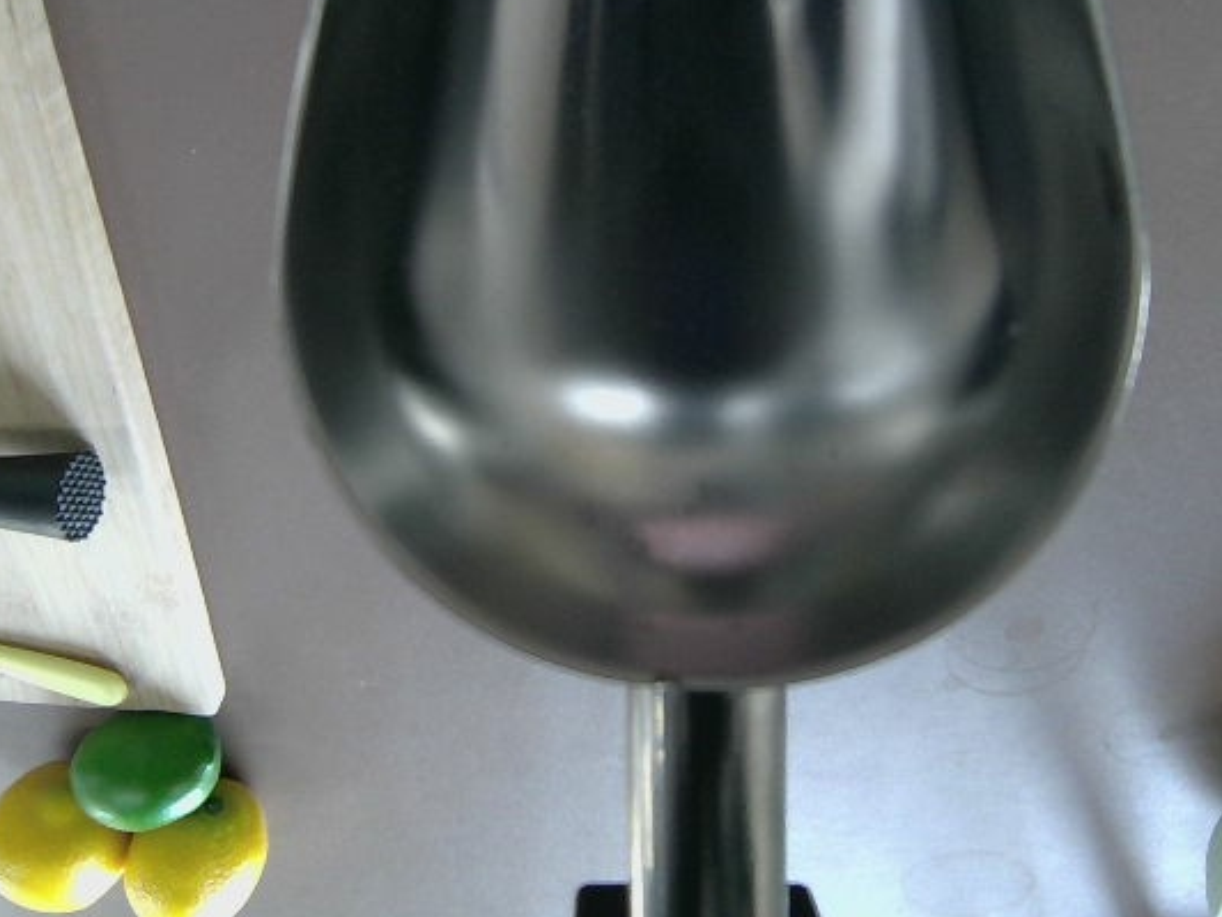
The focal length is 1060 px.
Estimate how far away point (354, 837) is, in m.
0.562
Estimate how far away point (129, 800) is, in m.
0.468
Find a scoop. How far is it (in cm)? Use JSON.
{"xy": [715, 276], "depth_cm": 9.9}
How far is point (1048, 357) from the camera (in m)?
0.106
